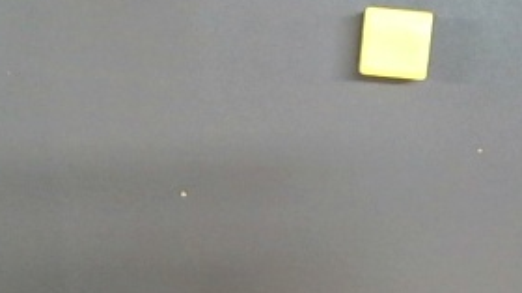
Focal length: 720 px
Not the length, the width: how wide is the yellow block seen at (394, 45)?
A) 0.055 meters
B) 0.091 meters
A
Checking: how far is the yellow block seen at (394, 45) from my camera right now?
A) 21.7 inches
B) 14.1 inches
A
